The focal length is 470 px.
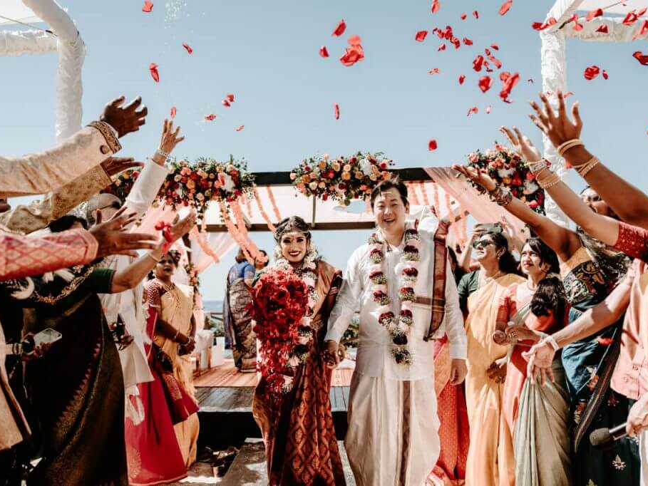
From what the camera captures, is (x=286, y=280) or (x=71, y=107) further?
(x=71, y=107)

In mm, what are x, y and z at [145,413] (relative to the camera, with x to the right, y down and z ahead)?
(-1537, 1472, 4031)

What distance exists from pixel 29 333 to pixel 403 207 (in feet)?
8.34

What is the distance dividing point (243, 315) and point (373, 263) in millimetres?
6053

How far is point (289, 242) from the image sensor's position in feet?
11.8

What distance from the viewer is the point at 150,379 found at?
3.18m

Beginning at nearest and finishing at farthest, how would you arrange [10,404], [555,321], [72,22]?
[10,404] < [555,321] < [72,22]

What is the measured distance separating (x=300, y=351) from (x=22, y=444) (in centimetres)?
172

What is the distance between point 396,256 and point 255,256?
20.2ft

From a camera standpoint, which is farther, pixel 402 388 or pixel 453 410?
pixel 453 410

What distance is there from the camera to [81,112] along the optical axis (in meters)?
7.06

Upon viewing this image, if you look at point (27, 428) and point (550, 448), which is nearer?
point (27, 428)

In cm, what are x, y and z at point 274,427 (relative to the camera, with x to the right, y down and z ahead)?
(-35, 129, 330)

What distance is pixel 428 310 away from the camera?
3.39 meters

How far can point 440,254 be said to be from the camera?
11.5 feet

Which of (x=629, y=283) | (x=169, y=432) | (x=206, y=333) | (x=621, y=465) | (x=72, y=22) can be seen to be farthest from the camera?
(x=206, y=333)

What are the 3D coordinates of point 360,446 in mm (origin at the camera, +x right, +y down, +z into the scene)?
(252, 1414, 3284)

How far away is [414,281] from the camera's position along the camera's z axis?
3395 millimetres

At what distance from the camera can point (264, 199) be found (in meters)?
11.0

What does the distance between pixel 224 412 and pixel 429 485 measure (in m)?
2.55

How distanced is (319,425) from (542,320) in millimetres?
1724

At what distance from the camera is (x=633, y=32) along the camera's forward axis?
26.5ft

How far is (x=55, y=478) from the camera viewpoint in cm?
214
